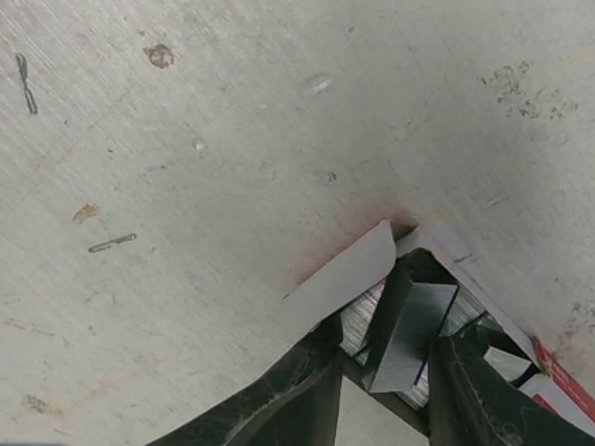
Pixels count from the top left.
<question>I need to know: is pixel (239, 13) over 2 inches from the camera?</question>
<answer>yep</answer>
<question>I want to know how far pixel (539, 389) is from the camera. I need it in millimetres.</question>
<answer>~158 millimetres</answer>
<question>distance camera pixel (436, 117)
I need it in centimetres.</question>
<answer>~13.3 centimetres</answer>
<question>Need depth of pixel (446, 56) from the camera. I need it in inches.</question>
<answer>~5.0 inches</answer>
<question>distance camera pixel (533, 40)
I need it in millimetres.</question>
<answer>~123 millimetres</answer>
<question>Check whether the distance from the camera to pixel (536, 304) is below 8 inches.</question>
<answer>yep</answer>
